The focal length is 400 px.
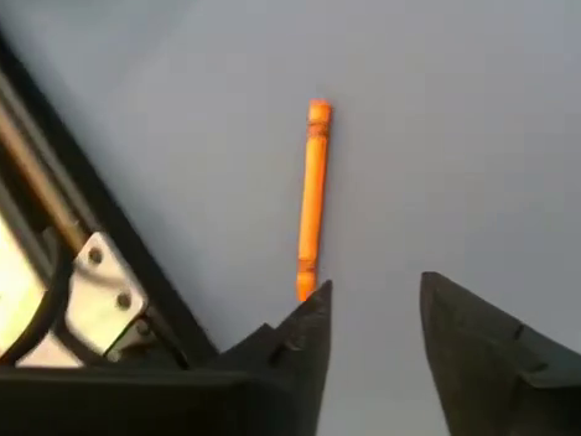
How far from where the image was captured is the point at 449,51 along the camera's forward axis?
0.14m

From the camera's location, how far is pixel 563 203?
0.427 ft

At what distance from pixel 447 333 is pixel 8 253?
26.2 cm

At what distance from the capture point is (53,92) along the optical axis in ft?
0.83

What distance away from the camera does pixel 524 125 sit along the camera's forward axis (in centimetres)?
13.4

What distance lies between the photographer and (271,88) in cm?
18.1

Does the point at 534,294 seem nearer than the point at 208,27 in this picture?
Yes

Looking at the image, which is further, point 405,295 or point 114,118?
point 114,118

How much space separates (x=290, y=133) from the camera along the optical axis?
0.587 feet

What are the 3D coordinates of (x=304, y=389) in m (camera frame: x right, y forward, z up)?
(0.002, 0.063, -0.027)

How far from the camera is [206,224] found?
207 millimetres

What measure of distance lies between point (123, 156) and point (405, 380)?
18.6cm

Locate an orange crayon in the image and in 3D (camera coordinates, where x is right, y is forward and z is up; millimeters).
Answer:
[315, 197], at (11, 172, 9)

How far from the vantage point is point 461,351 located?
0.07 meters

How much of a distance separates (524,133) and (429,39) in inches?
1.95

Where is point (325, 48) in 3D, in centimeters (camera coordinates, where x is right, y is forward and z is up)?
(1.5, 16.7, 7.0)

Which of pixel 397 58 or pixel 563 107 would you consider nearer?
pixel 563 107

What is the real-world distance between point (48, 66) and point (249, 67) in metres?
0.14
